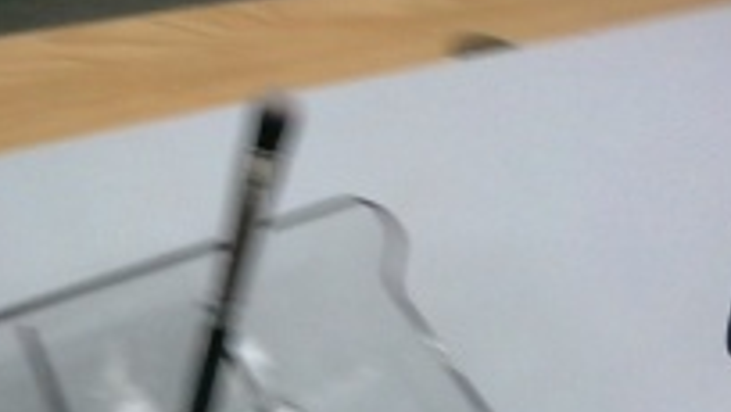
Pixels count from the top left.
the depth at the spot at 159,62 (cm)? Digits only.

38.1

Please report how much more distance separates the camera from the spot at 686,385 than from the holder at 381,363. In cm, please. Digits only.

12.2

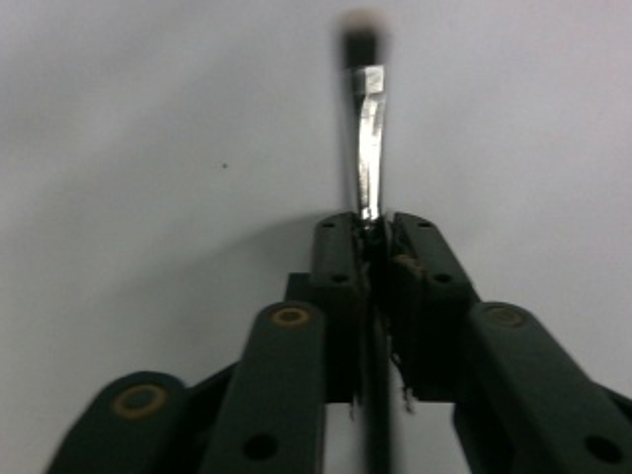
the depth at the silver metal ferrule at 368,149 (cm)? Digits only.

9.8

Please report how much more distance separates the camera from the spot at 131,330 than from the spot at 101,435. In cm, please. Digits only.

5.6

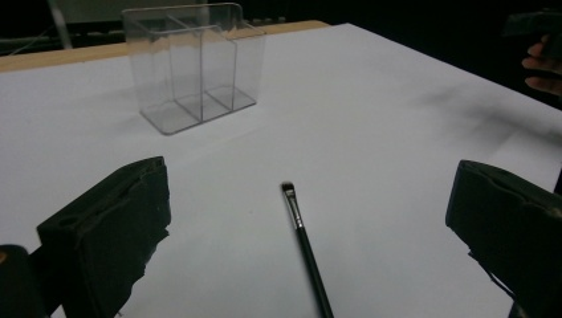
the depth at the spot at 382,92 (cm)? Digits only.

44.6

